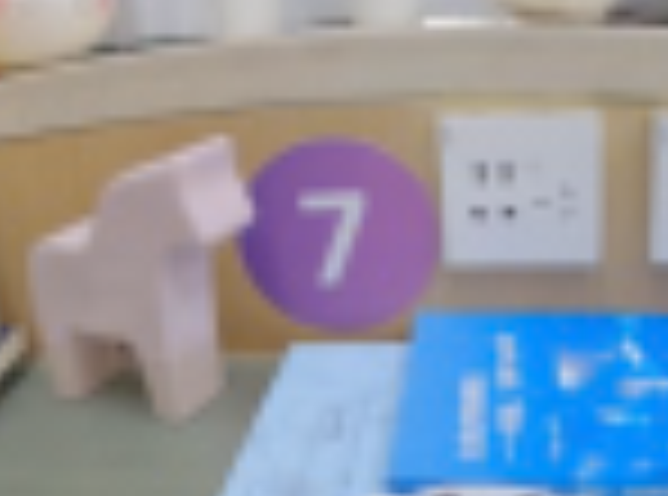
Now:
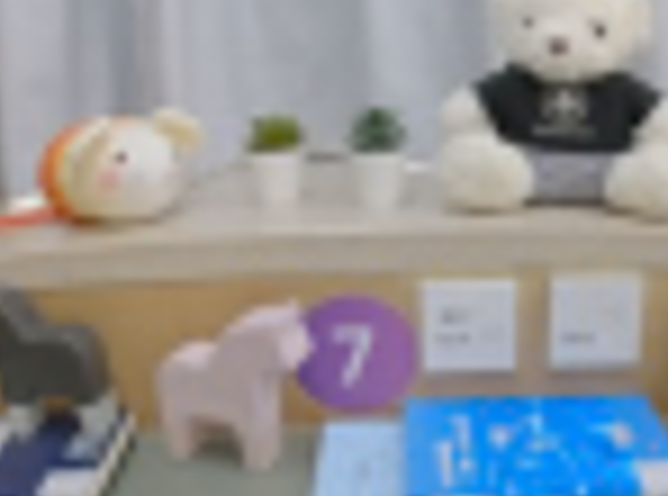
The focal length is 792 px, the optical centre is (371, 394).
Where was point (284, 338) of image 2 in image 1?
[194, 193]
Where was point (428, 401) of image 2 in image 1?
[453, 313]
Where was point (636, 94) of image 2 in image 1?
out of view
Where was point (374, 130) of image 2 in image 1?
out of view
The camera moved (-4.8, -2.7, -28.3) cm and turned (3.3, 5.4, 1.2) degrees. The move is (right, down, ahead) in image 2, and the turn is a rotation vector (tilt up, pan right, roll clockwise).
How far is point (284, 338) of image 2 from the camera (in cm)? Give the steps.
In image 1: (194, 193)
Lens distortion: too large to triangulate
Estimated depth ≈ 64.1 cm
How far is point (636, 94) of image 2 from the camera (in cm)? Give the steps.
In image 1: out of view, so can't triangulate
Estimated depth ≈ 69.6 cm
